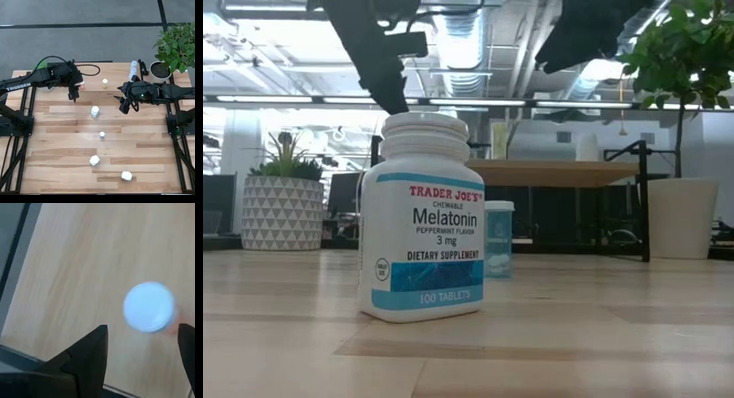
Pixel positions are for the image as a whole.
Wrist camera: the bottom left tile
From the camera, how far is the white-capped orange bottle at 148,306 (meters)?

0.100 meters

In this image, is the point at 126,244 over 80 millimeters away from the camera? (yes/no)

yes

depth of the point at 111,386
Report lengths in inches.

6.4 inches

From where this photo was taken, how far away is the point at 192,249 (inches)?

6.1 inches

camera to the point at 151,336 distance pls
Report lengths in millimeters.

156 millimeters

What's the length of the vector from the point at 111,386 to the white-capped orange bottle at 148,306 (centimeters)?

9.3 centimeters

